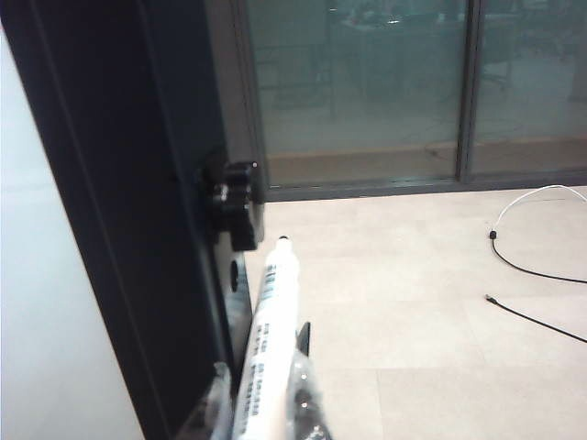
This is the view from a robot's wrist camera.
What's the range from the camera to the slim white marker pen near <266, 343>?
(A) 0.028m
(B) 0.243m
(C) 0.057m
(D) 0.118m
D
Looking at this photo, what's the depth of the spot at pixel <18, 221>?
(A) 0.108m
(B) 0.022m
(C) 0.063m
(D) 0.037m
A
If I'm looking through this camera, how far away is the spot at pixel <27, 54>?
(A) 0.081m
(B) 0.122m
A
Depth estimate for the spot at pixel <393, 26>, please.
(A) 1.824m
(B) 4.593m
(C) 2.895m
A
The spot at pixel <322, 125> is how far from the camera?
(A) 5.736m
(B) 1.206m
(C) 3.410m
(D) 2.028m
D
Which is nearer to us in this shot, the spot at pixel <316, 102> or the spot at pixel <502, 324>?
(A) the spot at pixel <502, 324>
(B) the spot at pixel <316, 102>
A
